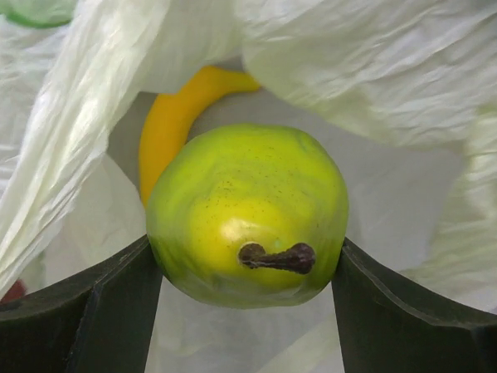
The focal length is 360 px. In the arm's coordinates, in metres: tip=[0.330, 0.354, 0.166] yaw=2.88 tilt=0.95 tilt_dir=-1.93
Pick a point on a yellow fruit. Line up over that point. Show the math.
Yellow fruit: at (250, 201)
Going straight down, the gripper lands at: (246, 242)
Offset right in the image ≈ -0.003 m
Offset up in the image ≈ 0.015 m
Image right, in the arm's axes = (cos(yaw), sin(yaw)) = (cos(2.88), sin(2.88)) = (-0.966, 0.259)
Image up, in the arm's axes = (-sin(yaw), cos(yaw)) = (-0.259, -0.966)
Move = offset right × image right + offset up × image up = -0.003 × (-0.966, 0.259) + 0.015 × (-0.259, -0.966) = (-0.001, -0.015) m
Target = tip + move = (0.330, 0.354) + (-0.001, -0.015) = (0.329, 0.339) m
Length of the move = √((-0.001)² + (-0.015)²) = 0.015 m
Lined up before moving (within 0.02 m)? 0.015 < 0.02, so yes
